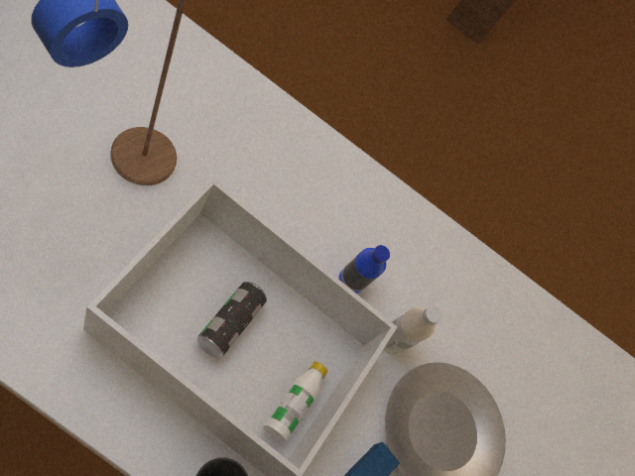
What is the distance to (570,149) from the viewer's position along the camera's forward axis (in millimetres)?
2779

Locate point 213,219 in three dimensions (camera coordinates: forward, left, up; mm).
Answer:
(1246, 186, 33)

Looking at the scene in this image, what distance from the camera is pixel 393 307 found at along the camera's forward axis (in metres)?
1.321

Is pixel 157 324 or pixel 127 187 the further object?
pixel 127 187

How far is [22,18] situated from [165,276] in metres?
0.568

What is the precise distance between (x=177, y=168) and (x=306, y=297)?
337mm

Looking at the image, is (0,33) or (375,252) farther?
(0,33)

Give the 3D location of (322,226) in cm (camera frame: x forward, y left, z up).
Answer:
(133.9, -1.1, 2.2)

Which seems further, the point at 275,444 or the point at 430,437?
the point at 430,437

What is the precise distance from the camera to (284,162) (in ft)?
4.484

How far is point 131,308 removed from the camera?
114.8 cm

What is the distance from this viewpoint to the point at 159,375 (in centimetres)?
105.0

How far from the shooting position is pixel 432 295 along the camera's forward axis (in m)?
1.362

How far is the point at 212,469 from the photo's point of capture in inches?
41.36

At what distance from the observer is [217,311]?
119.6 cm

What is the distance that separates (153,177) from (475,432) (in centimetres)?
74.9

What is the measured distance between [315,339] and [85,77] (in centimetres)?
64.5
